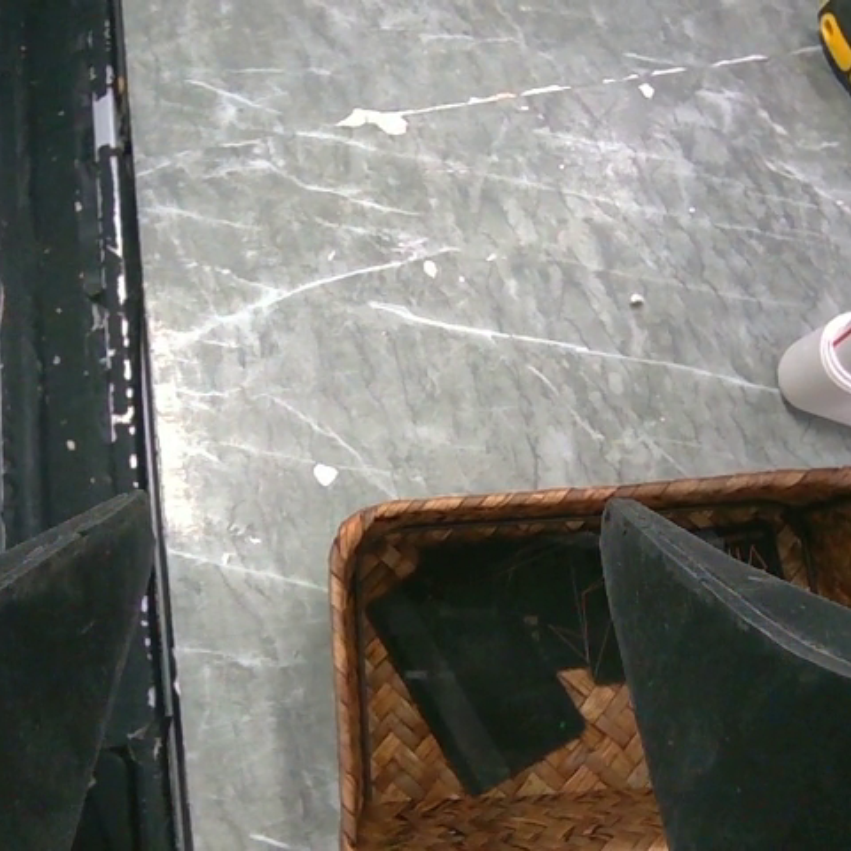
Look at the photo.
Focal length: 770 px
Input: Give me the range from the camera to the wicker tray at pixel (577, 802). Roughly is fine.
Output: roughly 282 millimeters
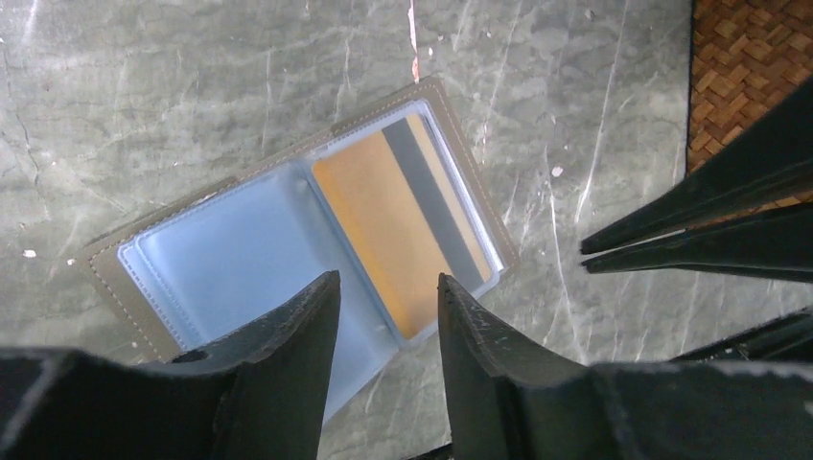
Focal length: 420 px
Input: Give me the range from the camera to the card holder at pixel (362, 205). Roughly is fine.
Output: roughly 170 millimeters
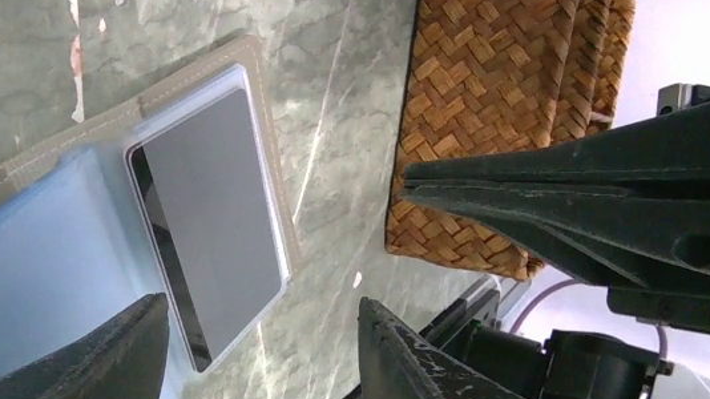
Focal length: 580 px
Input: Give me the range from the camera to the wicker tray at pixel (528, 3). Roughly is fine.
Output: roughly 275 millimeters
